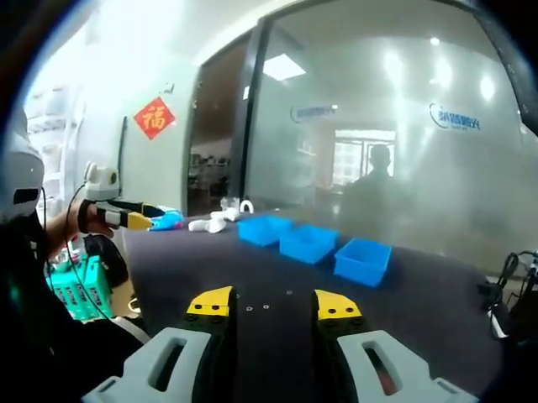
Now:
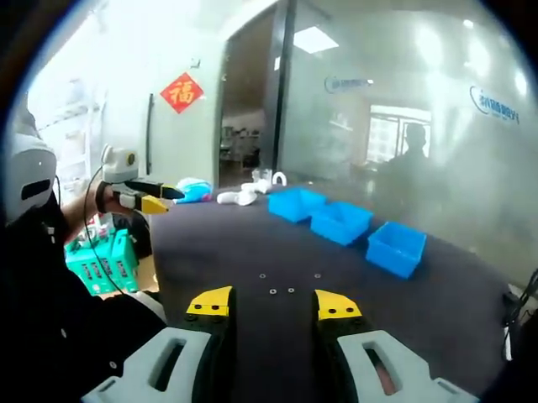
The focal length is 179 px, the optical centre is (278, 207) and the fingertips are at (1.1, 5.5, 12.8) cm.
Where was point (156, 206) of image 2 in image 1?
[143, 221]
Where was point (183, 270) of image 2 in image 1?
[162, 292]
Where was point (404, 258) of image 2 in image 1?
[372, 269]
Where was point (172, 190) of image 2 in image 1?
[153, 208]
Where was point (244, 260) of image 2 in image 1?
[219, 282]
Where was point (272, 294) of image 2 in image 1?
[249, 311]
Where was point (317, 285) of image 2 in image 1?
[291, 299]
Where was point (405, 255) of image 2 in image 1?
[372, 267]
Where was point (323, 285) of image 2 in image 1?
[298, 297]
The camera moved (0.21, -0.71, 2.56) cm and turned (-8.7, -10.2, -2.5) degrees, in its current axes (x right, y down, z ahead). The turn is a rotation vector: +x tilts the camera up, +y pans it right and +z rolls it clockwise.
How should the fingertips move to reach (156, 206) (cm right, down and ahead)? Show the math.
Match in image 1: (143, 221)
Lens distortion: too large to triangulate
Depth by eye ≈ 18.7 cm
Right of the camera ≈ -15.2 cm
Down from the camera ≈ -0.2 cm
From the fingertips = (right, down, depth) - fingertips = (-15.2, -0.2, 18.7) - (1.1, 5.5, 12.8) = (-16.3, -5.7, 5.9) cm
Between the fingers? no
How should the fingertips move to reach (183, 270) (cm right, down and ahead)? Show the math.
Match in image 1: (162, 292)
Lens distortion: too large to triangulate
Depth by eye ≈ 26.5 cm
Right of the camera ≈ -16.4 cm
Down from the camera ≈ 11.0 cm
From the fingertips = (right, down, depth) - fingertips = (-16.4, 11.0, 26.5) - (1.1, 5.5, 12.8) = (-17.5, 5.5, 13.7) cm
Between the fingers? no
